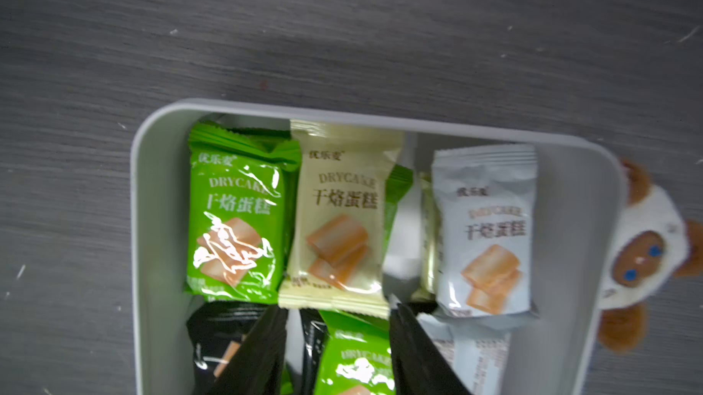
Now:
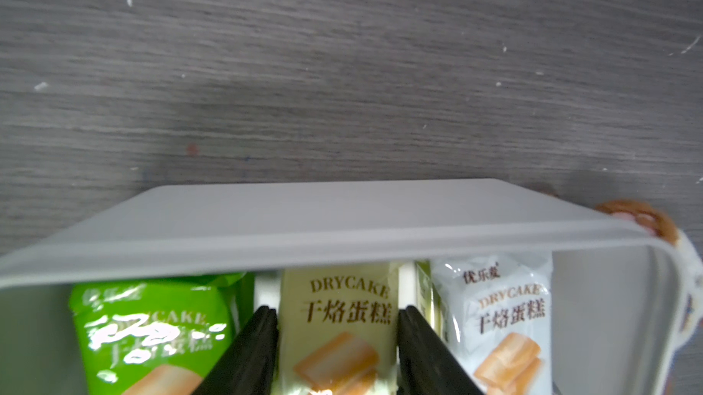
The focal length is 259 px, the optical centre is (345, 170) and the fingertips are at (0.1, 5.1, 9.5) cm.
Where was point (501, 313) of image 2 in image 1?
[487, 226]
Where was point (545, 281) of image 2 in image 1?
[527, 206]
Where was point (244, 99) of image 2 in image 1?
[304, 51]
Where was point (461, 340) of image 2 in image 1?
[452, 243]
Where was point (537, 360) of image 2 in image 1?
[517, 272]
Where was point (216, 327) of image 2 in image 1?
[274, 200]
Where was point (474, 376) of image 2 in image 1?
[461, 275]
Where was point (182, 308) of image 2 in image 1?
[255, 180]
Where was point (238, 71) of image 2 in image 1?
[301, 30]
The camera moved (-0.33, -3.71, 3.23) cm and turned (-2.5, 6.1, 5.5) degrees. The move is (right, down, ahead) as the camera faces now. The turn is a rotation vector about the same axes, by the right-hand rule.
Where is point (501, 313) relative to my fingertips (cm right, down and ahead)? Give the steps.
Same point in image 1: (487, 226)
Lens distortion: small
Without the rotation = (487, 226) rotated by (2.5, -6.1, -5.5) degrees = (456, 200)
Parallax in y = 200 - 313 = -113 px
Pixels from centre = 200 - 170 = 30 px
Depth = (focal length · move down - pixels from centre · move ahead) / parallax = (259 · (-3.71) - 30 · 3.23) / (-113) = (-960.89 - 96.9) / (-113) = -1057.79 / (-113) = 9.4 cm
Right of the camera ≈ 5.7 cm
Down from the camera ≈ 4.9 cm
From the fingertips = (right, down, depth) - fingertips = (5.7, 4.9, 9.4) - (0.1, 5.1, 9.5) = (5.6, -0.2, -0.1) cm
Between the fingers? no
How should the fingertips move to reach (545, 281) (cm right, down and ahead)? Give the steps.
Same point in image 1: (527, 206)
Lens distortion: small
Without the rotation = (527, 206) rotated by (2.5, -6.1, -5.5) degrees = (490, 177)
Parallax in y = 177 - 281 = -104 px
Pixels from centre = 177 - 170 = 7 px
Depth = (focal length · move down - pixels from centre · move ahead) / parallax = (259 · (-3.71) - 7 · 3.23) / (-104) = (-960.89 - 22.61) / (-104) = -983.5 / (-104) = 9.5 cm
Right of the camera ≈ 7.4 cm
Down from the camera ≈ 3.8 cm
From the fingertips = (right, down, depth) - fingertips = (7.4, 3.8, 9.5) - (0.1, 5.1, 9.5) = (7.3, -1.3, 0.0) cm
Between the fingers? no
